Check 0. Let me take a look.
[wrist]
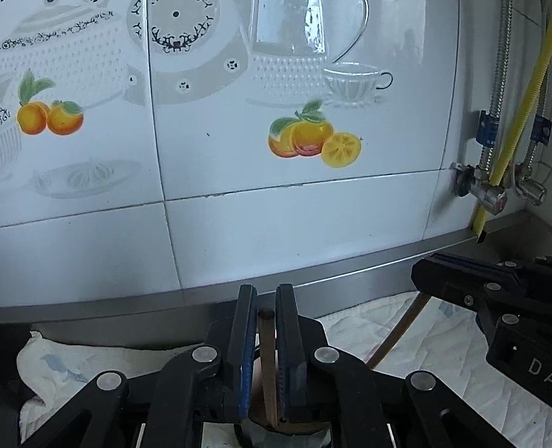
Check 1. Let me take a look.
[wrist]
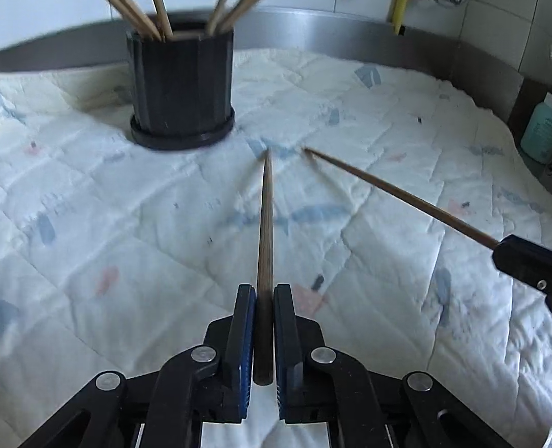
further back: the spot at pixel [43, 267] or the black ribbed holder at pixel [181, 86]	the black ribbed holder at pixel [181, 86]
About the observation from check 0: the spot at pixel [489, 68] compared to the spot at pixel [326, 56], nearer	the spot at pixel [326, 56]
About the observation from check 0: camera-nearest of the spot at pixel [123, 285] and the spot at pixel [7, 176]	the spot at pixel [7, 176]
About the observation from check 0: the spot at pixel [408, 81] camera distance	11.2 in
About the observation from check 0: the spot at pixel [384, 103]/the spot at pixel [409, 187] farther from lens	the spot at pixel [409, 187]
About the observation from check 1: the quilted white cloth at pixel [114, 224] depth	8.2 in
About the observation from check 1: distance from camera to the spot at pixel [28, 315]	5.7 in
